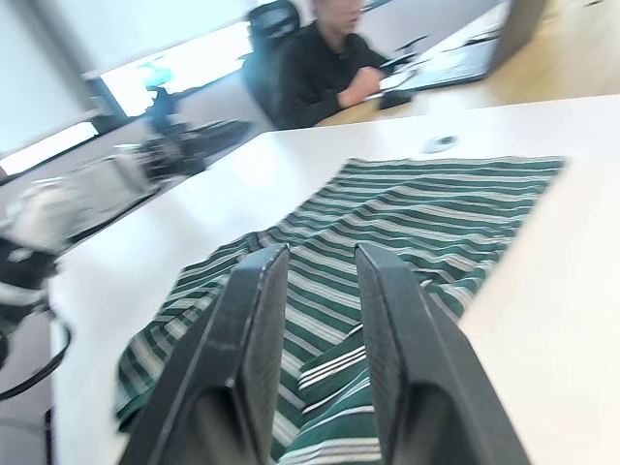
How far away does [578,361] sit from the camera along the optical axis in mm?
175

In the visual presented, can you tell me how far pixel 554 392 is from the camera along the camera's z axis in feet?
0.551

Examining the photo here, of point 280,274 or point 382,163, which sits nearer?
point 280,274

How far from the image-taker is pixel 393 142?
1.719 feet

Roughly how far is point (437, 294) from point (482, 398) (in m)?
0.202

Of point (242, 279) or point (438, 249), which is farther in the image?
point (438, 249)

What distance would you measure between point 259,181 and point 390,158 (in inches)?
11.98

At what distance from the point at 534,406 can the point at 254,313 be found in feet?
0.621

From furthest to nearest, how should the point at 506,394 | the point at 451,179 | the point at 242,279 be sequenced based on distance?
the point at 451,179 > the point at 506,394 > the point at 242,279

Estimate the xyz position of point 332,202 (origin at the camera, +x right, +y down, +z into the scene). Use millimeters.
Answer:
(26, -67, 444)

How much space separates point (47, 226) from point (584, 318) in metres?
0.480

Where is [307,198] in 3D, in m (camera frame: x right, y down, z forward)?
(-0.013, -0.082, 0.489)

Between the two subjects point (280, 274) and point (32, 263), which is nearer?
point (280, 274)

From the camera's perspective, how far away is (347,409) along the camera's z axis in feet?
0.616

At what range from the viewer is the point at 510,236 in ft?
0.862

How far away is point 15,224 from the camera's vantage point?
298 millimetres

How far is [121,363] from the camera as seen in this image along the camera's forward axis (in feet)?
1.095

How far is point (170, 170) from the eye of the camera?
0.369m

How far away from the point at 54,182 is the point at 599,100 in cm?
66.9

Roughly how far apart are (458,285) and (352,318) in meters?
0.092

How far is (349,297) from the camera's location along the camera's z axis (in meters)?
0.280

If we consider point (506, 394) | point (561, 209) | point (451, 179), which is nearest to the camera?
point (506, 394)

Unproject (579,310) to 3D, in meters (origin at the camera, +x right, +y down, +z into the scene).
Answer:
(0.177, 0.043, 0.196)
